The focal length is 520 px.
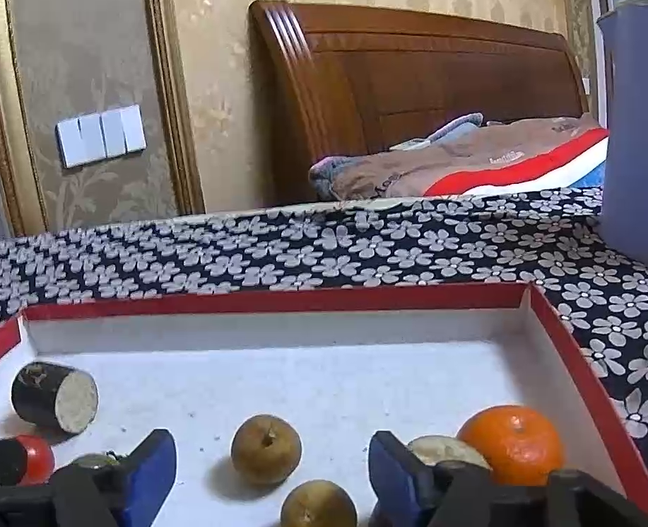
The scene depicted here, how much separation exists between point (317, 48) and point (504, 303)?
1.098 m

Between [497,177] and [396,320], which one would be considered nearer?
[396,320]

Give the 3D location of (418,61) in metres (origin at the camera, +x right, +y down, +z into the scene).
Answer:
(0.289, -0.600, 1.477)

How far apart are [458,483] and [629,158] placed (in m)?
0.428

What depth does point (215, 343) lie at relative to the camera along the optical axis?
301 mm

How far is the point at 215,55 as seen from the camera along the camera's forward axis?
1.129 metres

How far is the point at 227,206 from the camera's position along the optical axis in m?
1.218

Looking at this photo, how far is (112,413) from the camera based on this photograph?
0.251 metres

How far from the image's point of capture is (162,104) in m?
1.029

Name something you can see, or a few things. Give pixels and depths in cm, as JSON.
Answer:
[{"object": "red-rimmed white tray", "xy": [559, 335], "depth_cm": 23.9}, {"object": "brown fruit", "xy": [318, 522], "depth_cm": 15.6}]

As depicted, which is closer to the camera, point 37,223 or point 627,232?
point 627,232

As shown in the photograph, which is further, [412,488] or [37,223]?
[37,223]

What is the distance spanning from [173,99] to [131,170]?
6.83 inches

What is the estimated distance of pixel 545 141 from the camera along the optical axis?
1460 mm

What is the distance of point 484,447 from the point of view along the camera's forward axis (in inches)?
6.79

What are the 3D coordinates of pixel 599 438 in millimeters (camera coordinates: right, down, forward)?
(113, 67, 184)

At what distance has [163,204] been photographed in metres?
1.074
